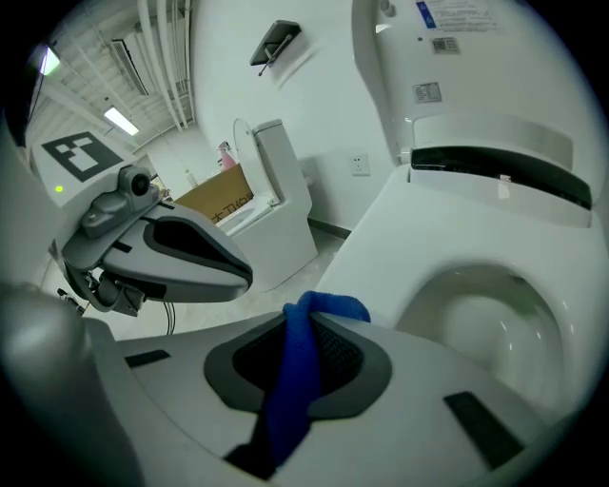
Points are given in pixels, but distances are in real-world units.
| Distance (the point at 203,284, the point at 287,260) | 679 mm |
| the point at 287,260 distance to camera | 756 mm |
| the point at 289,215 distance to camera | 658 mm |
